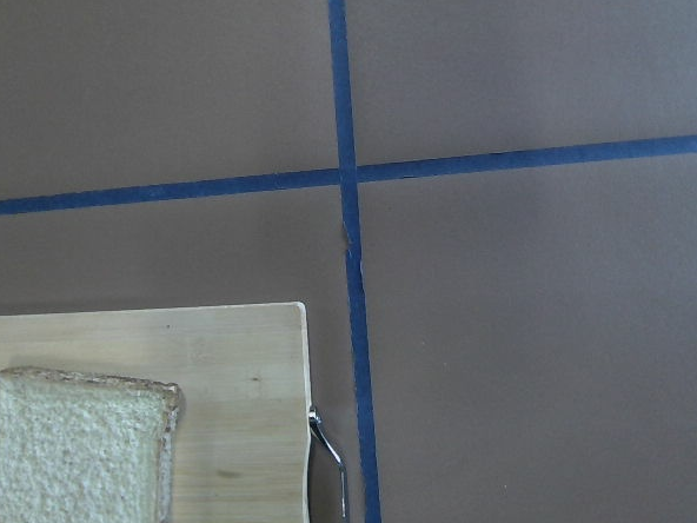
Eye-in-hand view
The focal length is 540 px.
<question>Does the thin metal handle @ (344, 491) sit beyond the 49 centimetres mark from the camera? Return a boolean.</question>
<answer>false</answer>
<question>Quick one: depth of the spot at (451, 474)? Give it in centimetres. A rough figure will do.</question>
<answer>about 33 centimetres</answer>
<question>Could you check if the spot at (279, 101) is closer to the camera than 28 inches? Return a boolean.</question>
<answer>true</answer>
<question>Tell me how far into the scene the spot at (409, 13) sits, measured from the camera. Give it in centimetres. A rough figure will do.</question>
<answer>about 33 centimetres</answer>
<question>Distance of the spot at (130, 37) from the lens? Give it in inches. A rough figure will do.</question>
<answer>about 14 inches</answer>
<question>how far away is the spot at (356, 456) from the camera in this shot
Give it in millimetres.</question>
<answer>about 331 millimetres</answer>
